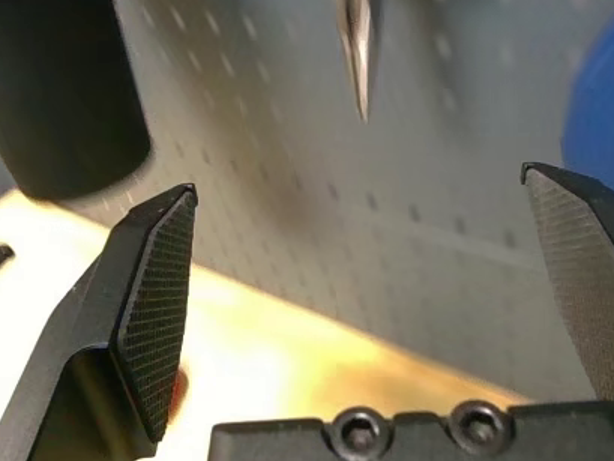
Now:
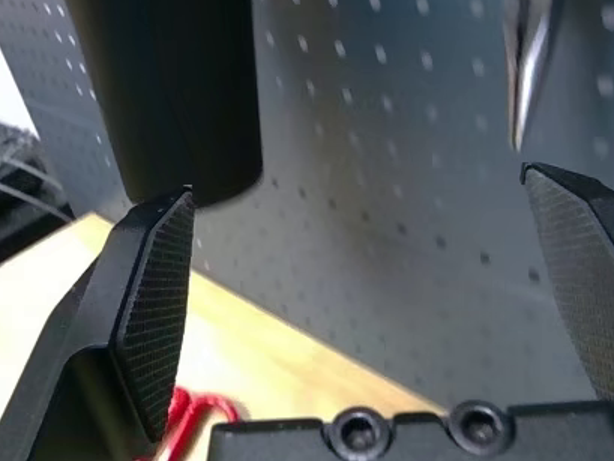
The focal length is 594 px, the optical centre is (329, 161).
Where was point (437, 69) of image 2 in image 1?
[303, 39]
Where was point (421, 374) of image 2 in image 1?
[339, 306]
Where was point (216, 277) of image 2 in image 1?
hidden
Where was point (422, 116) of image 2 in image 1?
[297, 82]
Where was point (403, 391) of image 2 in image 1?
[325, 323]
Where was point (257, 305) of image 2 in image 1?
hidden
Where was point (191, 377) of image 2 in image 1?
hidden
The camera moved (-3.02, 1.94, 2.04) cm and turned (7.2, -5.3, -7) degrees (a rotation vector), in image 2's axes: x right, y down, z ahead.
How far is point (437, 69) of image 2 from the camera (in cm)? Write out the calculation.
Match in image 1: (303, 39)
Lens distortion: small
Corrected for the turn = (303, 39) rotated by (-7.2, 5.3, 7) degrees = (368, 116)
Shift in x = 368 - 437 = -69 px
Pixels from centre = 368 - 329 = 39 px
Depth = (focal length × move right - pixels from centre × move ahead) / shift = (594 × (-3.02) - 39 × 2.04) / (-69) = (-1793.88 - 79.56) / (-69) = -1873.44 / (-69) = 27.2 cm
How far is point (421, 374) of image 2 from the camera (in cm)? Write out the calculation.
Match in image 1: (339, 306)
Lens distortion: small
Corrected for the turn = (339, 306) rotated by (-7.2, 5.3, 7) degrees = (372, 392)
Shift in x = 372 - 421 = -49 px
Pixels from centre = 372 - 329 = 43 px
Depth = (focal length × move right - pixels from centre × move ahead) / shift = (594 × (-3.02) - 43 × 2.04) / (-49) = (-1793.88 - 87.72) / (-49) = -1881.6 / (-49) = 38.4 cm
